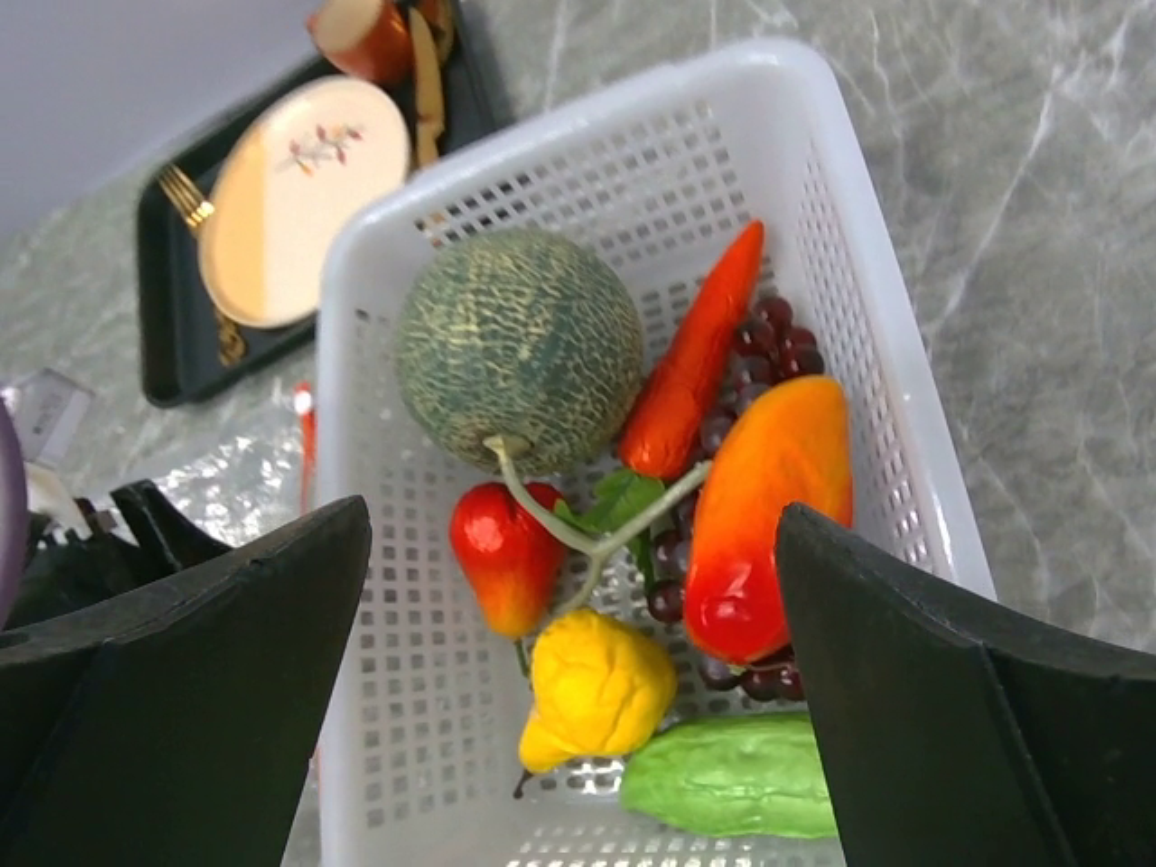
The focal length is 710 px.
[request] Is the green melon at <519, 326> too big across to fit between gripper fingers set to 5cm? Return a boolean.
[reply] True
[request] Quick one: the orange-red toy carrot wider than 1.7cm? Return a boolean.
[reply] True
[request] What 3D move in camera directions (left/right, up/down, forward/back) takes the green melon at <519, 326> to the position of the orange-red toy carrot at <660, 432>?
[reply] 6.2cm to the right, 4.4cm down, 4.6cm forward.
